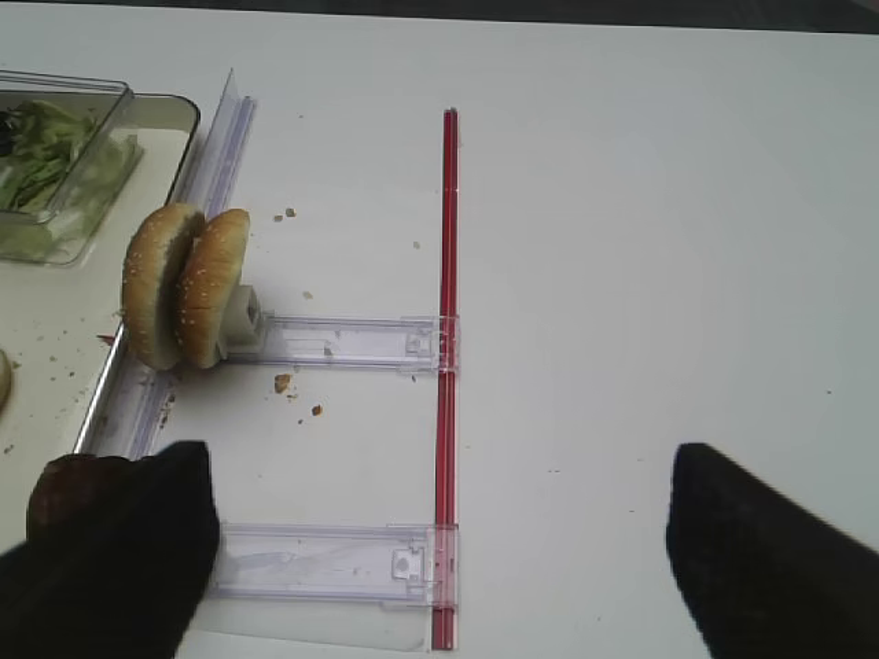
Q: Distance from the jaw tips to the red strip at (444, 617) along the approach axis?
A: roughly 14.1 centimeters
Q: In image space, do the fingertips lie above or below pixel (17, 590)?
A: above
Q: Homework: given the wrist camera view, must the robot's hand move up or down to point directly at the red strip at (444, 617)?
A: down
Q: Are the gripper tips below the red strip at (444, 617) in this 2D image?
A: no
